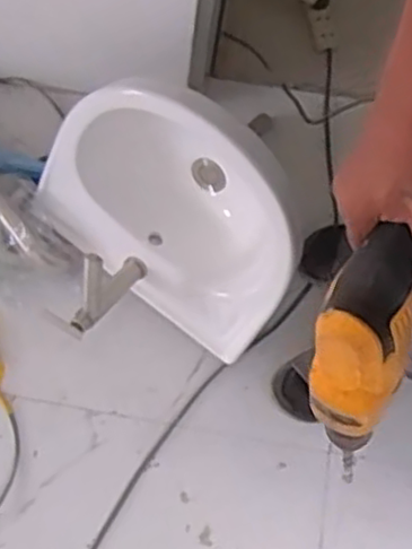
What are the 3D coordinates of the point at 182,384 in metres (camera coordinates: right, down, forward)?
(-0.039, 0.170, 1.194)

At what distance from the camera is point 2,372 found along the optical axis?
3.859 feet

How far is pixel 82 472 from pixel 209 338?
281 millimetres

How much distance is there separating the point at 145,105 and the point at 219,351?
0.396 meters

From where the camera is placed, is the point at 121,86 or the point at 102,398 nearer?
the point at 121,86

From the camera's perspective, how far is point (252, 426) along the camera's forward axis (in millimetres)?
1198

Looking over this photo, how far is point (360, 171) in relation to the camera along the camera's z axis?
0.522m

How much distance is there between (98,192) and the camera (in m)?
1.148

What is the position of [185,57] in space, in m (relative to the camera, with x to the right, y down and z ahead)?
(-0.031, -0.324, 1.111)

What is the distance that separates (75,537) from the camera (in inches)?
44.73

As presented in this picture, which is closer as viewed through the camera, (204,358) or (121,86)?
(121,86)

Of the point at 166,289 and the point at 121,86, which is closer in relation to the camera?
the point at 121,86

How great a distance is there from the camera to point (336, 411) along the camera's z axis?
58.4cm

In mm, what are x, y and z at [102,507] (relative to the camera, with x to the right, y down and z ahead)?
(-158, 348, 1150)

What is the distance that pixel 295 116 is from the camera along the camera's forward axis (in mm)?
1288

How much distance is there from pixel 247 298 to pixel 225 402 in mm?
207

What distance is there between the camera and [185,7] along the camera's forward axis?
999 millimetres

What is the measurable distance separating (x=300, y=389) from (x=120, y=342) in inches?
11.19

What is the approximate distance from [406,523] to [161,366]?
429 mm

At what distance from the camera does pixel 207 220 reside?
115.0 cm

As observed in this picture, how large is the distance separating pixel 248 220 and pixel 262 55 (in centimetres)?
35.5
